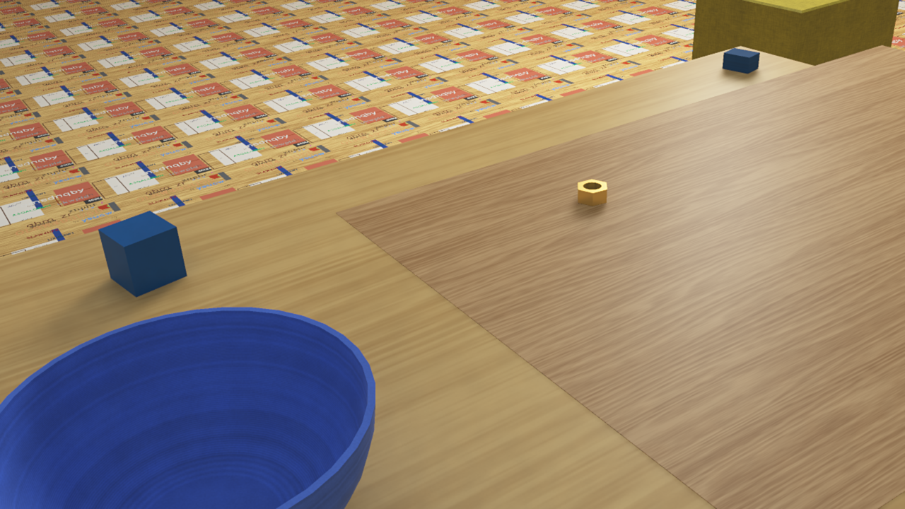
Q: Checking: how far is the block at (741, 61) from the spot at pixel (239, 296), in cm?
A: 53.5 cm.
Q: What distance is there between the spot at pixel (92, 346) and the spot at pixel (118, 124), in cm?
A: 244.9 cm.
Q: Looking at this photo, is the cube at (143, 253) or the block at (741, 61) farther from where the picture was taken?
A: The block.
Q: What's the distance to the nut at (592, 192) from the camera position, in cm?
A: 62.6 cm.
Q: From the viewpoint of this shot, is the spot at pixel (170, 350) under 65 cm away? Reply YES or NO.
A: YES.
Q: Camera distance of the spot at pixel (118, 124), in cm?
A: 267.5 cm.
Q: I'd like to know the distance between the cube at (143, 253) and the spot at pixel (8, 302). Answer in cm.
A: 8.8 cm.
